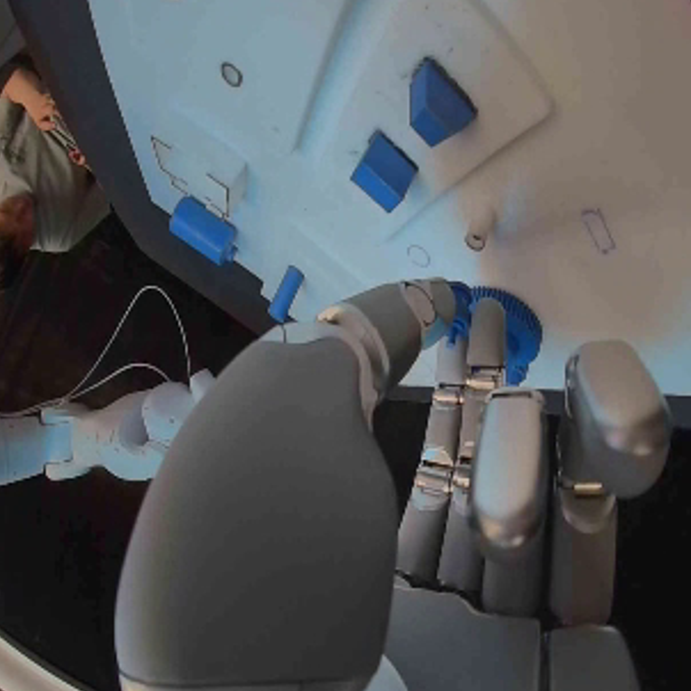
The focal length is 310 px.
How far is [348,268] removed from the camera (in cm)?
24.1

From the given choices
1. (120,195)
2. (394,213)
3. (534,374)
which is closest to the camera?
(394,213)

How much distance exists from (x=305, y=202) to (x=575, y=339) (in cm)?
18.2

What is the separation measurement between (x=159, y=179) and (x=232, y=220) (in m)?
0.10

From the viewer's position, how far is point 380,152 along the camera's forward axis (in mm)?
118

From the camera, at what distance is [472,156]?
0.345ft

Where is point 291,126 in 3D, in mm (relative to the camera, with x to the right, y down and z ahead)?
(-27, -86, 140)

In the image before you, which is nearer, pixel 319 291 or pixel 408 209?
pixel 408 209

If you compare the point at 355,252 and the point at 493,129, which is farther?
the point at 355,252

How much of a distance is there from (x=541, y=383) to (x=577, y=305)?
3.52 inches

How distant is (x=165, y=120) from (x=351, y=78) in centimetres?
14.0

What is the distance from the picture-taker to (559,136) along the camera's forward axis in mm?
85

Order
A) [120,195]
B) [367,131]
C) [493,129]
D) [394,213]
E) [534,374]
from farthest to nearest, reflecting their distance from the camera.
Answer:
[120,195] → [534,374] → [394,213] → [367,131] → [493,129]

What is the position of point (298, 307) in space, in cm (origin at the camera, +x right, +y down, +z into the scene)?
(-5.2, -3.4, 34.5)

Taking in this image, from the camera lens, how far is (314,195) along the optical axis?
0.19m

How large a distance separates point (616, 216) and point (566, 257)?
0.105 feet

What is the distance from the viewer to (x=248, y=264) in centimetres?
34.0

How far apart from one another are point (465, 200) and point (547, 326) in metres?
0.08

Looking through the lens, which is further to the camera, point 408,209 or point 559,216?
point 408,209

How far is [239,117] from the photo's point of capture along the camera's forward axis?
153 mm

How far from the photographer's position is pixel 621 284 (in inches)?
4.24

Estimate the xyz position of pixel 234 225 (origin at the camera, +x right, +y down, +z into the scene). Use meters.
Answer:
(-0.104, -0.092, 0.277)

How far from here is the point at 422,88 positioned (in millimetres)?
86
